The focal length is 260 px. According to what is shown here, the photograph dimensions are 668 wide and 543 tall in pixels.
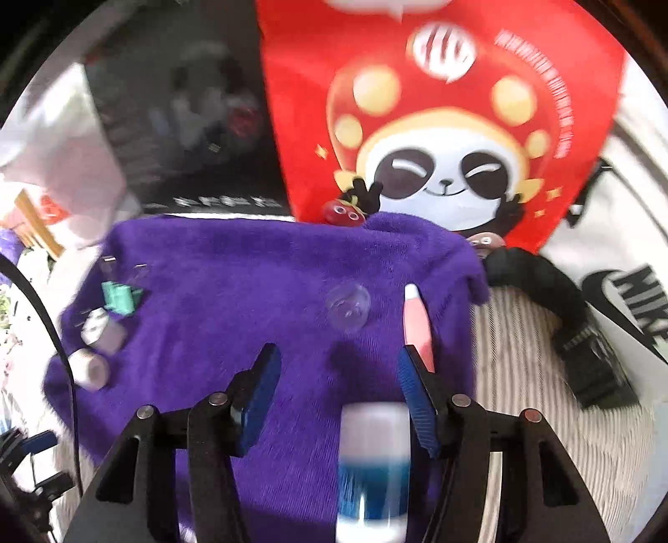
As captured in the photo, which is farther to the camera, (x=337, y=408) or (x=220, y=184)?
(x=220, y=184)

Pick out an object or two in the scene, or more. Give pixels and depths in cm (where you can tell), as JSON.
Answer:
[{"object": "clear suction cup", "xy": [347, 306]}, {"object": "white-and-blue bottle", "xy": [374, 468], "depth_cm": 9.1}, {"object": "pink pen", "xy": [418, 322], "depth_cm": 15.5}, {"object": "red panda bag", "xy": [439, 125], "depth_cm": 12.0}, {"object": "green clip", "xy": [119, 298], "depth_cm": 16.7}, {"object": "white charger", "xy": [102, 332]}]

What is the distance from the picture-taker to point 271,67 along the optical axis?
10.8cm

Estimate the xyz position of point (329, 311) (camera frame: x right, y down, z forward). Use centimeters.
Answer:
(-0.6, 1.9, 17.3)

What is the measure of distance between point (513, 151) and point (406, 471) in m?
0.19

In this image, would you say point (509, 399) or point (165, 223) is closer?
point (509, 399)

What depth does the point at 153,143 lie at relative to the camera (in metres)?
0.17

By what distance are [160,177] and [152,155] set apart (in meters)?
0.03

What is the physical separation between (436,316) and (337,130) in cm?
13.3

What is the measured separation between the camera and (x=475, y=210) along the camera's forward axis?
16.1 cm

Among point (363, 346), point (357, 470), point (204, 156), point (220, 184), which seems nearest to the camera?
point (357, 470)

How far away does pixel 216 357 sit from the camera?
156 mm

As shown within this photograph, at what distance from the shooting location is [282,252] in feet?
0.60

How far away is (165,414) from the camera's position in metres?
0.07

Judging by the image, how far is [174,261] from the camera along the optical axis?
19.8 cm

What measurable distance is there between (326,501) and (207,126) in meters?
0.27

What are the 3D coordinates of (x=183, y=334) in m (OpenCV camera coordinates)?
(-0.116, 0.038, 0.165)

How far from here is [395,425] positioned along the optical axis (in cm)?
10.2
